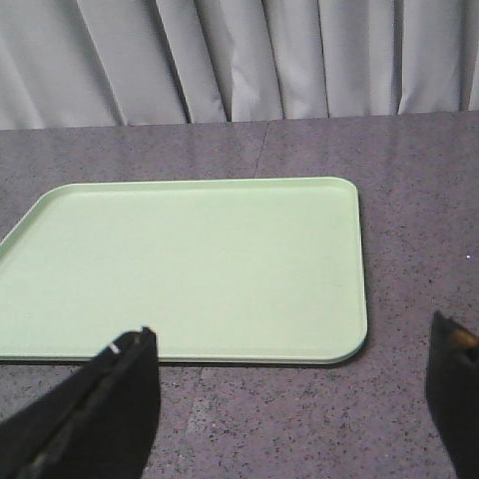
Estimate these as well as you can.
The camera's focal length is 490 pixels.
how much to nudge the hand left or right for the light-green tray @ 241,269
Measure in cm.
Left by 4.2 centimeters
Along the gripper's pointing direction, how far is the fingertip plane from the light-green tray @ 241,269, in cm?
32.5 centimeters
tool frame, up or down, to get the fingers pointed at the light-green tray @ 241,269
Down
